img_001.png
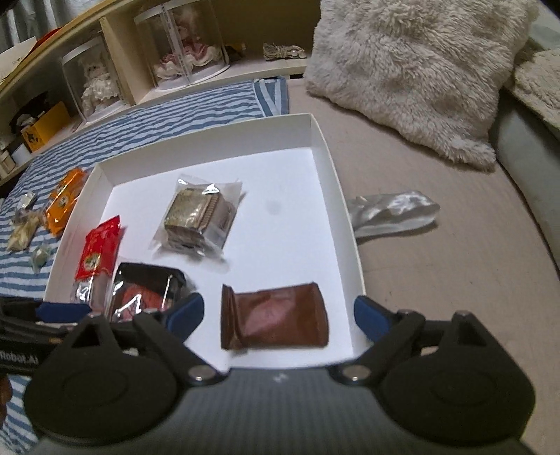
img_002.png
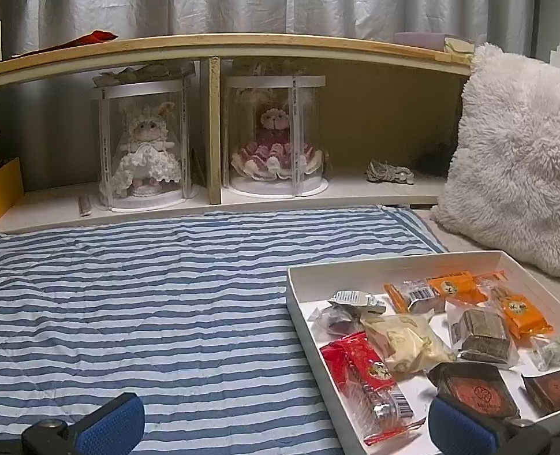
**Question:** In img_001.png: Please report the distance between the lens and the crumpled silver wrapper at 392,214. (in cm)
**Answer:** 26.2 cm

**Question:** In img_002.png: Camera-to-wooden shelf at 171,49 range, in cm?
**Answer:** 61.4 cm

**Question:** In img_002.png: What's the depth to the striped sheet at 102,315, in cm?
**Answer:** 45.5 cm

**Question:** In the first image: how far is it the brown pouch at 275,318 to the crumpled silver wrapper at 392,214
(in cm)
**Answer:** 16.6 cm

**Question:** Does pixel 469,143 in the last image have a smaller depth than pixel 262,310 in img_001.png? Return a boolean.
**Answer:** false

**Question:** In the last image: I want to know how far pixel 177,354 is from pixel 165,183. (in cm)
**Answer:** 39.5 cm

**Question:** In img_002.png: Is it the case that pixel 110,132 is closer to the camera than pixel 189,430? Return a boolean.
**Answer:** false

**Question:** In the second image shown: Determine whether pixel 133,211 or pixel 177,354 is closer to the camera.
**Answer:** pixel 177,354

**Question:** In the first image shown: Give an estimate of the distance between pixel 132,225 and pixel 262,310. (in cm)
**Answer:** 20.6 cm

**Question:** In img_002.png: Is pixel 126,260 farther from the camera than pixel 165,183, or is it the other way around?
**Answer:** pixel 165,183

